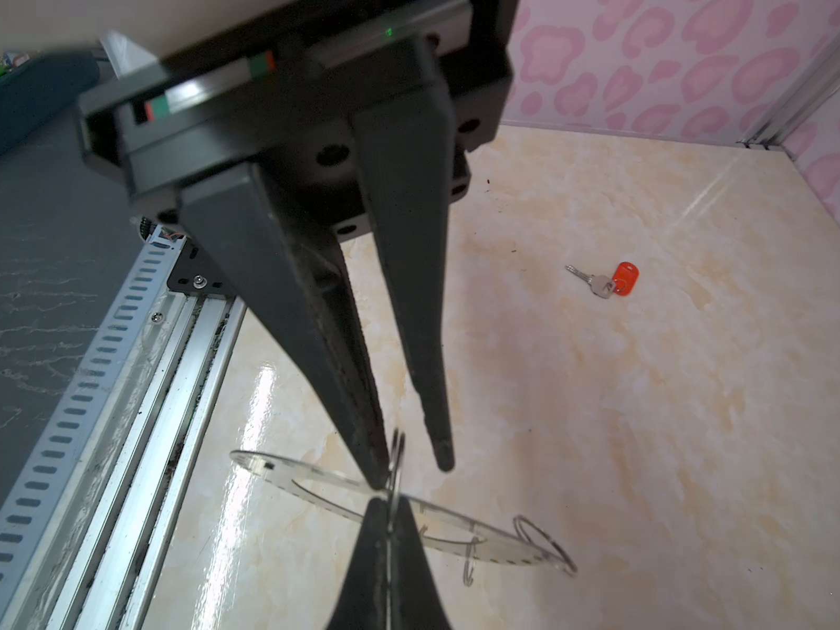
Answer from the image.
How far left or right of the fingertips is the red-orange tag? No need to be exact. Right 27 cm.
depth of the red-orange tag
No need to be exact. 39 cm.
